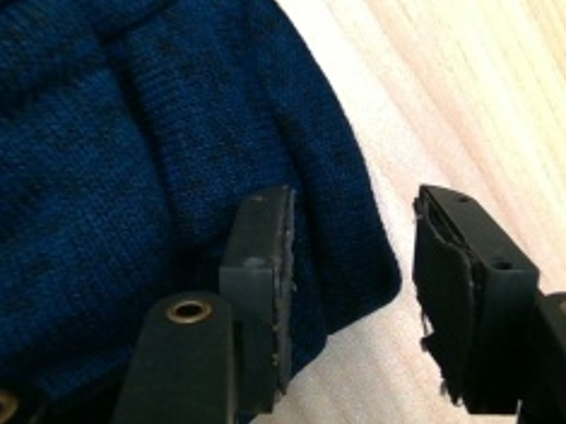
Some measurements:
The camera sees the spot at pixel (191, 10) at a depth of 11 cm.
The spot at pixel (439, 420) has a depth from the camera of 14 cm.
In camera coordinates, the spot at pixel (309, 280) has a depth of 10 cm.
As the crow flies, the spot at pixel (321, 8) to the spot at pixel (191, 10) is 4 cm.
